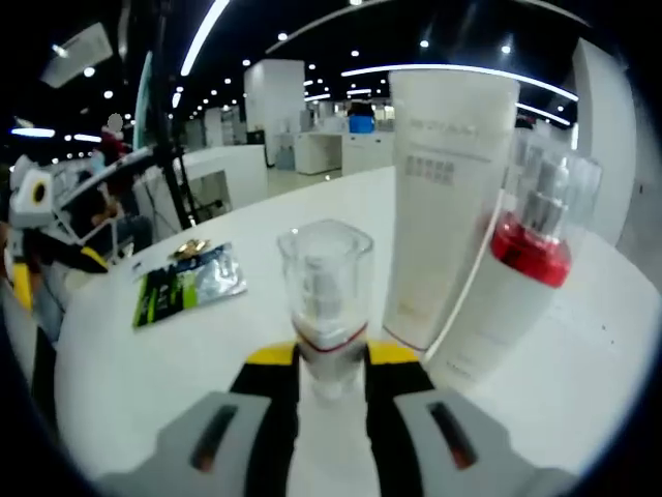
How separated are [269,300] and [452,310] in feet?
0.567

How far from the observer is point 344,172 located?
287.8 cm

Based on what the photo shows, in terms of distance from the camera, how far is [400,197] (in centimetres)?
9.6

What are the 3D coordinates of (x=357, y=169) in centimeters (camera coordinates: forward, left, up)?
(269.8, -32.9, 100.0)

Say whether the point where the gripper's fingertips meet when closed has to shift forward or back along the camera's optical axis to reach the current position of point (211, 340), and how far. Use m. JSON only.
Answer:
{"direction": "forward", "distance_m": 0.037}

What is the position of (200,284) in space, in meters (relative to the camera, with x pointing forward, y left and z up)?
(0.227, 0.161, -0.047)

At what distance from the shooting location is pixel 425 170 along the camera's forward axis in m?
0.078

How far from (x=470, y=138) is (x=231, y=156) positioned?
73.66 inches

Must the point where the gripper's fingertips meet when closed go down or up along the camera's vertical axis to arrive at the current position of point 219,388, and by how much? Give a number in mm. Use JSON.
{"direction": "down", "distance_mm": 56}

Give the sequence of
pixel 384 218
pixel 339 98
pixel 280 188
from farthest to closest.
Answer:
pixel 339 98, pixel 280 188, pixel 384 218

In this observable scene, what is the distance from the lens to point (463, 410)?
0.045 meters

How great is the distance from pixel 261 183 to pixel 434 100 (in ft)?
6.518

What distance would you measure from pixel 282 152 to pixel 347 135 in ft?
5.655

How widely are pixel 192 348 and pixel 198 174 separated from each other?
5.578ft

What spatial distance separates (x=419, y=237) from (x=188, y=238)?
38.2 cm

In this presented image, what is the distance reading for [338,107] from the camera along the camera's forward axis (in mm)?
4662

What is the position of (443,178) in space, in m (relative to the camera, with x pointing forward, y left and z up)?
(0.074, -0.043, 0.026)

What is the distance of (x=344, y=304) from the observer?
0.074m

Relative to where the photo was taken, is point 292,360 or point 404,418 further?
point 292,360

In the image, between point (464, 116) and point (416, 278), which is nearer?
point (464, 116)

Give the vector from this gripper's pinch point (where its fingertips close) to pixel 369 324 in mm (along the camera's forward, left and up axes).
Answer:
(54, -22, -14)

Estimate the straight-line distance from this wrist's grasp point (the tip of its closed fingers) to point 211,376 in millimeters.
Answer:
121

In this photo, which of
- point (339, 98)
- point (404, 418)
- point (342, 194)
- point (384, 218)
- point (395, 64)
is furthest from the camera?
point (339, 98)

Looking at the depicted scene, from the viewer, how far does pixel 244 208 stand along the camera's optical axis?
17.01 inches

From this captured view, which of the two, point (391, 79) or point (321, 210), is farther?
point (321, 210)

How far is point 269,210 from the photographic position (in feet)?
1.352

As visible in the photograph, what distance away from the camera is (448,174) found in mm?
72
